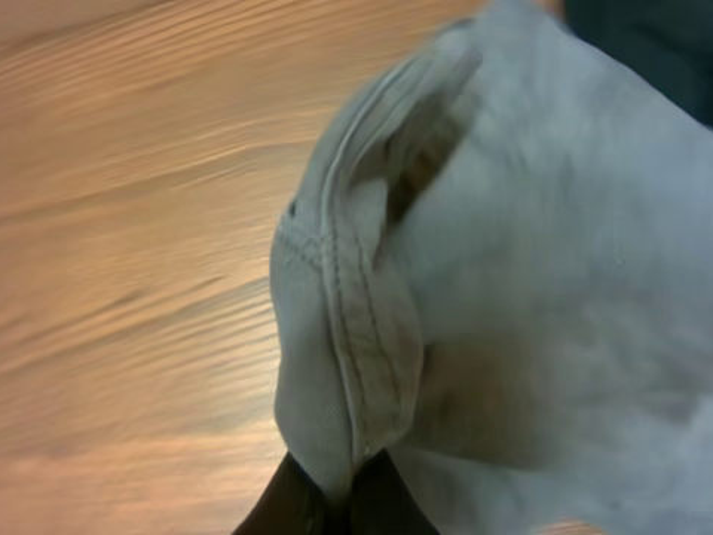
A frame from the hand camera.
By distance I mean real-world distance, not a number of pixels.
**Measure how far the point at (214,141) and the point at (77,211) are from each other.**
13.6 cm

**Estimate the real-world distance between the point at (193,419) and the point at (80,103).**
29.7 cm

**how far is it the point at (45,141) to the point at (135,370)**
22.3 cm

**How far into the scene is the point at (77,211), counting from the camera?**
40.9 cm

